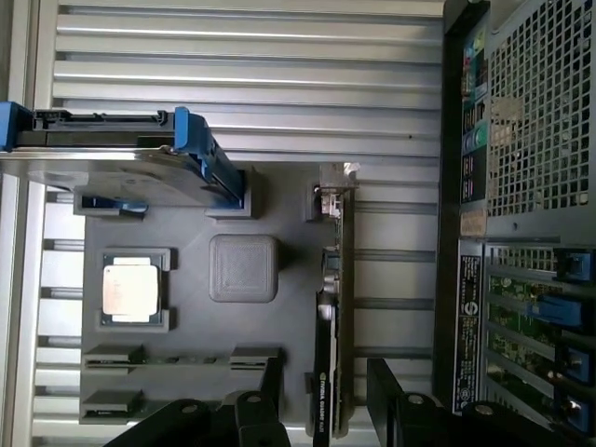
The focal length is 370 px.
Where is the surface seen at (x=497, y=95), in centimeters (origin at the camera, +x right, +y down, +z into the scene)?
(12.9, -8.5, 23.3)

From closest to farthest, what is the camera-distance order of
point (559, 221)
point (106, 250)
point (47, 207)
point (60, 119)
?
point (60, 119)
point (559, 221)
point (106, 250)
point (47, 207)

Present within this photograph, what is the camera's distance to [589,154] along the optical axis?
0.512 feet

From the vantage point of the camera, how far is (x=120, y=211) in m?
0.258

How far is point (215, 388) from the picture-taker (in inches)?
10.83

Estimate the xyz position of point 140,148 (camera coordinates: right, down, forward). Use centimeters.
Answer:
(-6.2, -3.1, 14.3)

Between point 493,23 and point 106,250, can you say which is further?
point 106,250

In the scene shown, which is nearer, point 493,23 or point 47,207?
point 493,23

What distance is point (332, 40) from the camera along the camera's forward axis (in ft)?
0.990

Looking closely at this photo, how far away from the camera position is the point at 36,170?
0.546 feet

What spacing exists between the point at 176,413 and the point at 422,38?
1.053 ft

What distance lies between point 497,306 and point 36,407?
36.6 centimetres

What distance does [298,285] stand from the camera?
28.9cm

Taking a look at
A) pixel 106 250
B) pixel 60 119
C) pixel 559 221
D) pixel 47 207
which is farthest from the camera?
pixel 47 207

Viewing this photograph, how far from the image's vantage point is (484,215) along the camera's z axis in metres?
0.241

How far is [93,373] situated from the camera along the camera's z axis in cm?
26.1

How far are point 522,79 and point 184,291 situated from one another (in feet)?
0.875

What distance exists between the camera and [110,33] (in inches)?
12.00

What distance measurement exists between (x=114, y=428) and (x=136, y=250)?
14.8 cm

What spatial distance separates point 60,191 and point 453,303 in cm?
32.5

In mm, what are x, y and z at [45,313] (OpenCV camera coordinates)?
(-205, 70, 295)

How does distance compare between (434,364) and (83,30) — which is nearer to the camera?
(434,364)

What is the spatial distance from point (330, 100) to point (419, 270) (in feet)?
0.513
